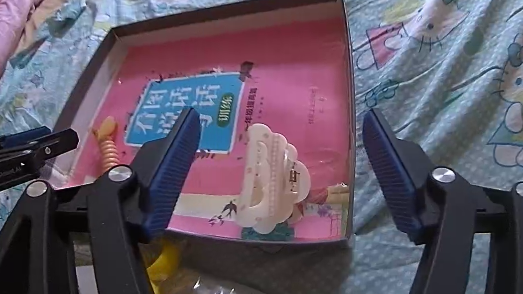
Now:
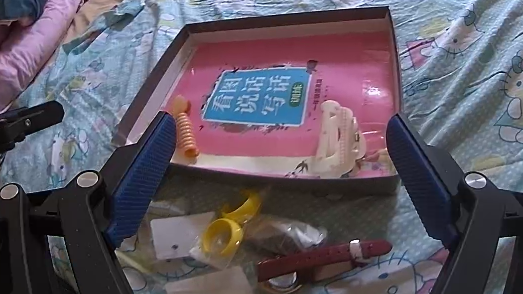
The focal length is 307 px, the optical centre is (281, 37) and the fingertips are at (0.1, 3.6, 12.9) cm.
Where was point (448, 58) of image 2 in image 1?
[421, 51]
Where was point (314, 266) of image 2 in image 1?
out of view
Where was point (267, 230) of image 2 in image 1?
[187, 293]
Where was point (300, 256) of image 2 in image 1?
out of view
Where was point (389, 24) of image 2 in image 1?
[341, 8]
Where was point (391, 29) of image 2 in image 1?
[343, 15]
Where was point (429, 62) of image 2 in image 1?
[397, 57]
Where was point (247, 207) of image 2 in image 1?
[162, 264]
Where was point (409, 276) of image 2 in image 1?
out of view
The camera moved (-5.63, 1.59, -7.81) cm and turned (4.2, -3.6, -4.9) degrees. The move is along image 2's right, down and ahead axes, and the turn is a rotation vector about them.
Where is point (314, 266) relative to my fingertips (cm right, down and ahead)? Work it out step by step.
Match in image 1: out of view, so can't triangulate
Depth by eye ≈ 16.3 cm
Right of the camera ≈ 2.3 cm
Down from the camera ≈ 15.5 cm
From the fingertips = (right, down, depth) - fingertips = (2.3, 15.5, 16.3) - (0.1, 3.6, 12.9) = (2.2, 11.9, 3.4) cm
Would closing now pinch that exact spot? no
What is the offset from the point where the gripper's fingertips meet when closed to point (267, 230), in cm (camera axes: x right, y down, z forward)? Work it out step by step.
Match in image 1: (187, 293)
Lens distortion: too large to triangulate
Depth by eye ≈ 20.8 cm
Right of the camera ≈ -1.1 cm
Down from the camera ≈ 15.4 cm
From the fingertips = (right, down, depth) - fingertips = (-1.1, 15.4, 20.8) - (0.1, 3.6, 12.9) = (-1.2, 11.8, 7.9) cm
Would closing now pinch that exact spot? no
